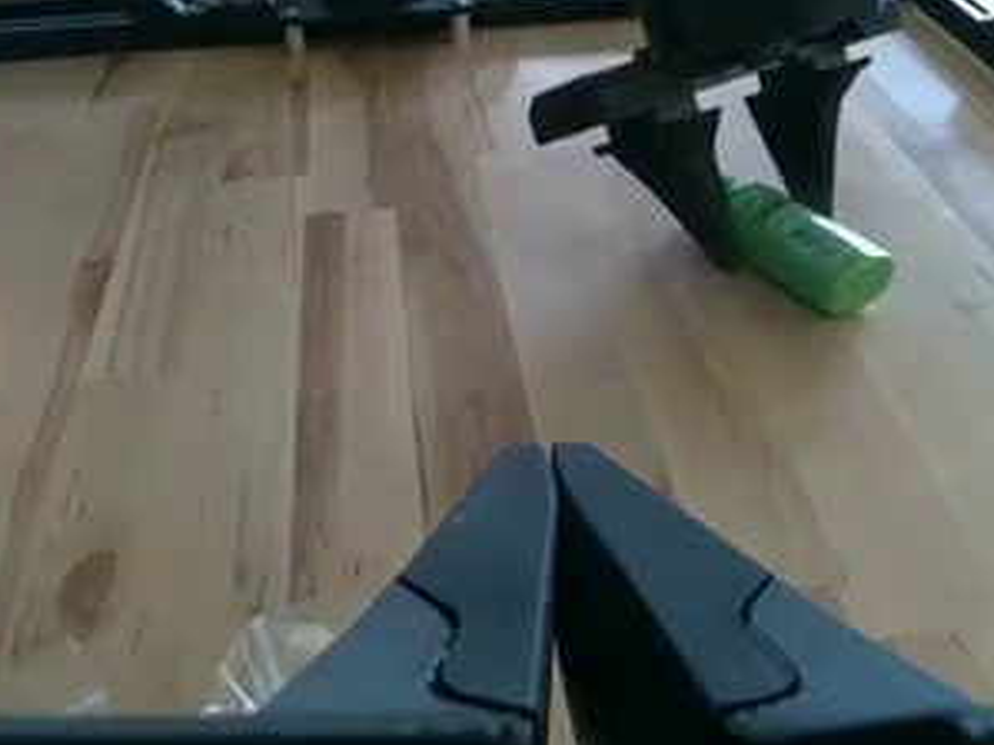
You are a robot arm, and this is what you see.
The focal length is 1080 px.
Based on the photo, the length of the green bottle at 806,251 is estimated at 7.2 centimetres.
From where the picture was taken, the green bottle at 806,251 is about 44.9 centimetres away.
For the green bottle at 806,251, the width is 3.4 centimetres.
